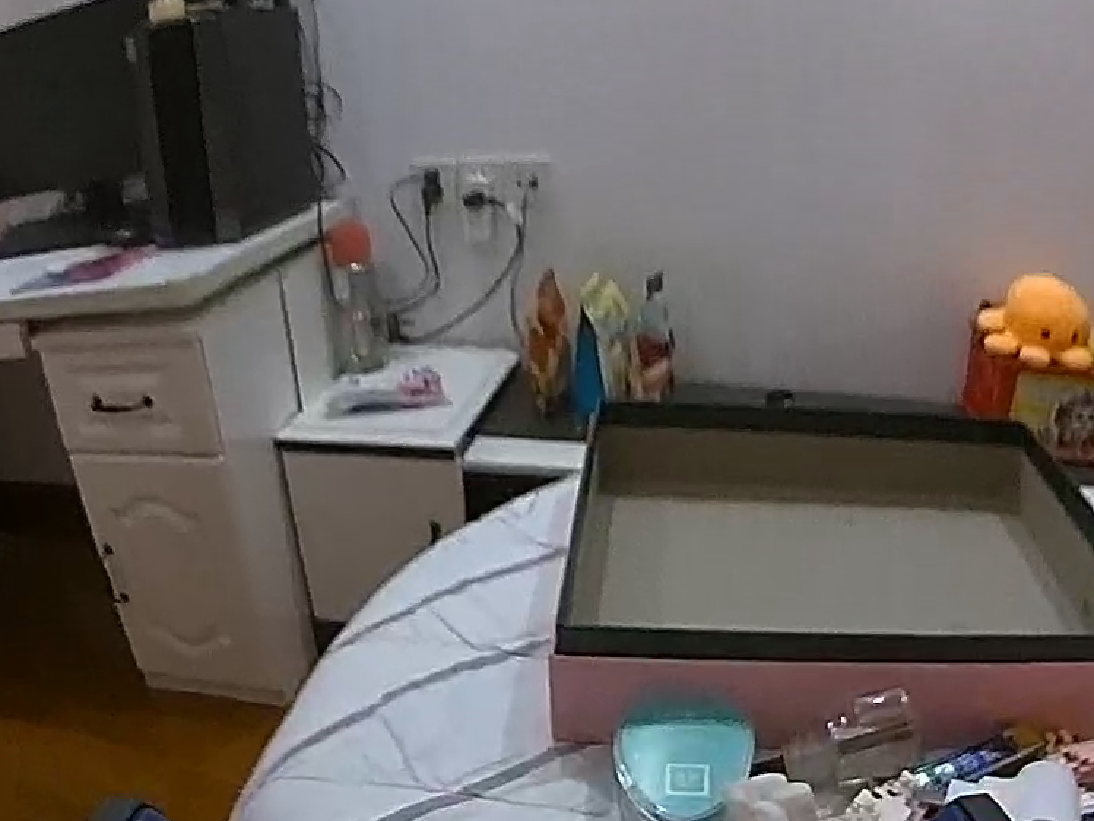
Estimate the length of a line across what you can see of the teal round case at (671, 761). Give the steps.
Actual span ≈ 5.2 cm
Endpoints: (614, 761), (751, 761)
Span in pixels = 751 - 614 = 137 px
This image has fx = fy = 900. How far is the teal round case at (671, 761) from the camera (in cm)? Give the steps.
Depth = focal length * actual span / span in pixels = 900 * 5.2 / 137 = 34.2 cm
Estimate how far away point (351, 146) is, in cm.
148.7
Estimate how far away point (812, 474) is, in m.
0.55
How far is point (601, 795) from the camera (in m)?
0.35
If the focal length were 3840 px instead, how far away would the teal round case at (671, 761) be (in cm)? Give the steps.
Depth = focal length * actual span / span in pixels = 3840 * 5.2 / 137 = 145.8 cm
